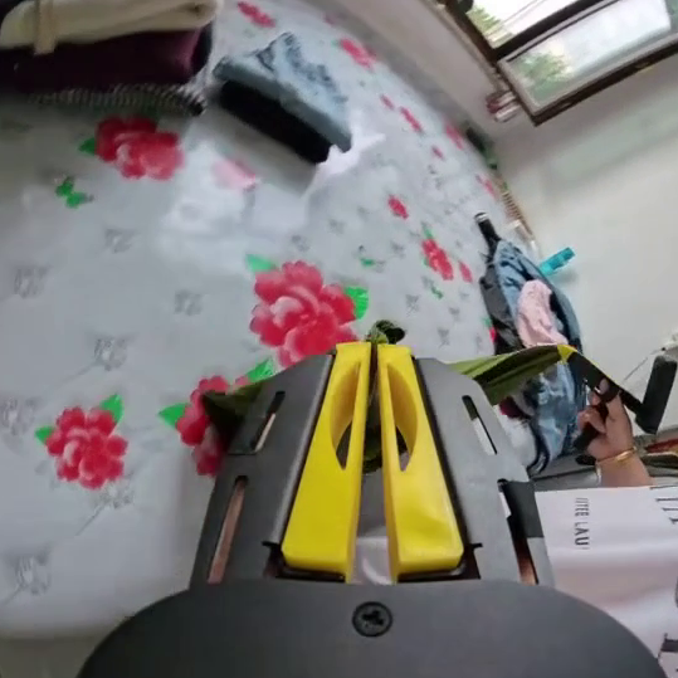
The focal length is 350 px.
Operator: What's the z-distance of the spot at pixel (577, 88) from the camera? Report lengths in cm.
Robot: Roughly 131.6 cm.
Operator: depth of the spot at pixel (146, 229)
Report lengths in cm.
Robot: That's 41.2 cm.
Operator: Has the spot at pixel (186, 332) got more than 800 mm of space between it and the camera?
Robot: No.
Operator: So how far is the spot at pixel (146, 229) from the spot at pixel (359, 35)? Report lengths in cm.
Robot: About 163.3 cm apart.
